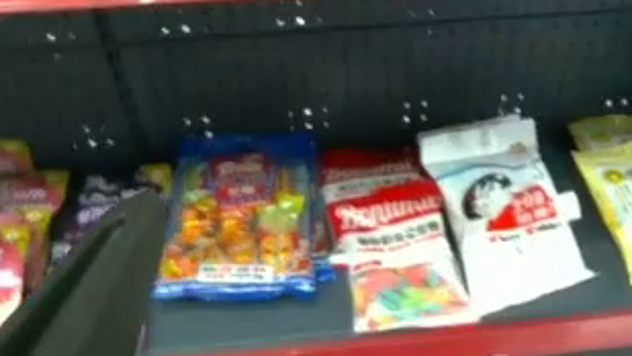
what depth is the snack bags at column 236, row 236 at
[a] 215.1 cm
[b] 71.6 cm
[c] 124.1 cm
[b] 71.6 cm
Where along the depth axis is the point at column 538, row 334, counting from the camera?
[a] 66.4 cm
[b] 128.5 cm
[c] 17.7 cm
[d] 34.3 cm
[a] 66.4 cm
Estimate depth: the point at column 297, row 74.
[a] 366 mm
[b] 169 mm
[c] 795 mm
[c] 795 mm
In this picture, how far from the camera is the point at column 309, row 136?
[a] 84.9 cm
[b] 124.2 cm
[a] 84.9 cm
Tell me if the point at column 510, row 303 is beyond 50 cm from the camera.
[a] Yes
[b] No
[a] Yes
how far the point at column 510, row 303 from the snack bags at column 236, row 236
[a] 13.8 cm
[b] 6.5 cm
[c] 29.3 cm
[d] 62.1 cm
[c] 29.3 cm
